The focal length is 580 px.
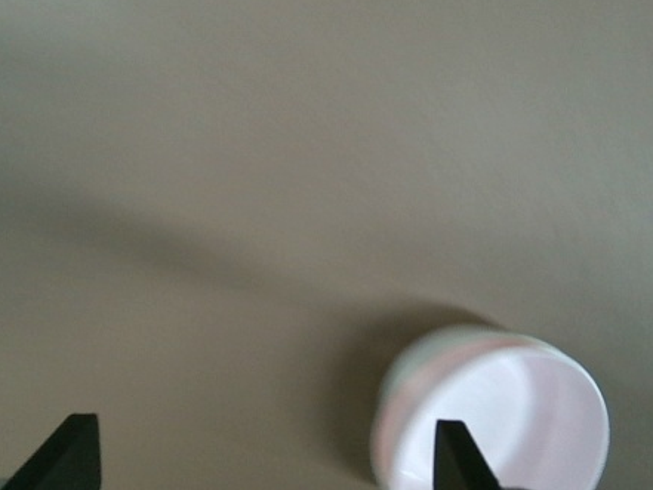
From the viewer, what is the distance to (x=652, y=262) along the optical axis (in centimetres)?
32.8

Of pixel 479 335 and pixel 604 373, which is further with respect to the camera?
pixel 604 373

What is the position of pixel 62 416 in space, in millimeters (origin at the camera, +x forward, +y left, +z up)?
(317, 148, -96)

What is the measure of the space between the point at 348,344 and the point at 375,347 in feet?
0.050

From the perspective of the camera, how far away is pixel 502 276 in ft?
1.058

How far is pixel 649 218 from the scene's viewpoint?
32.3 cm

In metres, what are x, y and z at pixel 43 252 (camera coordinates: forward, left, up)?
(0.299, 0.151, -0.004)

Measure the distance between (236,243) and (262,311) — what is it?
41mm

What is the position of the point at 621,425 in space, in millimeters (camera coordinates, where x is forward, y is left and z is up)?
(346, -174, -107)

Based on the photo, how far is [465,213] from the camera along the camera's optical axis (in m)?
0.314

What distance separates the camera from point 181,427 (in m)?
0.324

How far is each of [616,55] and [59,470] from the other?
1.033 feet

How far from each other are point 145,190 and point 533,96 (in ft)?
0.689

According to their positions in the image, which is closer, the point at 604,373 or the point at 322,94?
the point at 322,94

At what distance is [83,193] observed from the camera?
29.5 centimetres

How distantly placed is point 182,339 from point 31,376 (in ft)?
0.284

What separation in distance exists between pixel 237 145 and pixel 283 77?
4.2 cm

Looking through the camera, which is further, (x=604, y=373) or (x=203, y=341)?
(x=604, y=373)

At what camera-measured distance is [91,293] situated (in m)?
0.305

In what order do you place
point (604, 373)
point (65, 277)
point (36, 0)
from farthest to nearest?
point (604, 373) > point (65, 277) > point (36, 0)

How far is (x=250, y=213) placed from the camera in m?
0.304

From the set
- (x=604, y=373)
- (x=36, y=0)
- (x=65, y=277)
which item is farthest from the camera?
(x=604, y=373)

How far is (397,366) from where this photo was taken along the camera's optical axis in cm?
32.4
